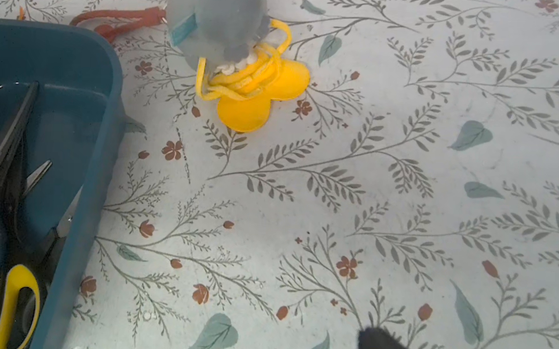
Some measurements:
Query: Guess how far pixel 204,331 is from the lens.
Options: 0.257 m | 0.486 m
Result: 0.257 m
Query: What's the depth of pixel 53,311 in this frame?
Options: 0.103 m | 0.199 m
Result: 0.199 m
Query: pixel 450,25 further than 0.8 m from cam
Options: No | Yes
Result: No
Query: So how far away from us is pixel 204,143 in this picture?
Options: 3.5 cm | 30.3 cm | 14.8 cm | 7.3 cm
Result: 30.3 cm
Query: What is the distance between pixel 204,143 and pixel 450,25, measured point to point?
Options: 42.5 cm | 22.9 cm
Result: 22.9 cm
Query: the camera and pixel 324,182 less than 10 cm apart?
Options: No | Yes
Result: No
